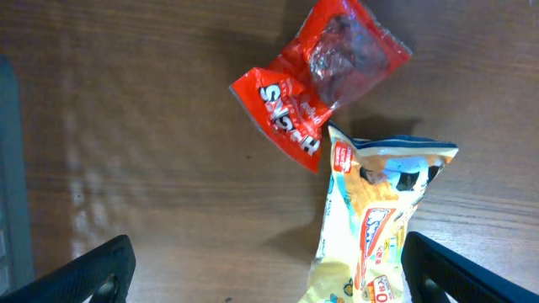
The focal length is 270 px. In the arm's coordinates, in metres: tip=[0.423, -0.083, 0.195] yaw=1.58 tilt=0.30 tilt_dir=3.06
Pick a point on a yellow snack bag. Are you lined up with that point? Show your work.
Yellow snack bag: at (384, 169)
Going straight down, the gripper lands at: (264, 154)
Error right in the image ≈ 0.108 m
Error up in the image ≈ -0.004 m
Image right, in the arm's axes = (cos(yaw), sin(yaw)) = (cos(1.58), sin(1.58)) = (-0.009, 1.000)
Image up, in the arm's axes = (-sin(yaw), cos(yaw)) = (-1.000, -0.009)
Move = error right × image right + error up × image up = 0.108 × (-0.009, 1.000) + (-0.004) × (-1.000, -0.009) = (0.003, 0.108) m
Goal = tip + move = (0.423, -0.083) + (0.003, 0.108) = (0.426, 0.025) m
Distance to move = √(0.003² + 0.108²) = 0.108 m
Lined up (within 0.02 m)? 0.108 ≥ 0.02, so no
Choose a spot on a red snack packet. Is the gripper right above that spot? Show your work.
Red snack packet: at (343, 54)
Going straight down, the gripper lands at: (264, 154)
Error right in the image ≈ 0.070 m
Error up in the image ≈ 0.098 m
Image right, in the arm's axes = (cos(yaw), sin(yaw)) = (cos(1.58), sin(1.58)) = (-0.009, 1.000)
Image up, in the arm's axes = (-sin(yaw), cos(yaw)) = (-1.000, -0.009)
Move = error right × image right + error up × image up = 0.070 × (-0.009, 1.000) + 0.098 × (-1.000, -0.009) = (-0.099, 0.069) m
Goal = tip + move = (0.423, -0.083) + (-0.099, 0.069) = (0.324, -0.014) m
Distance to move = √((-0.099)² + 0.069²) = 0.121 m
Lined up (within 0.02 m)? 0.121 ≥ 0.02, so no
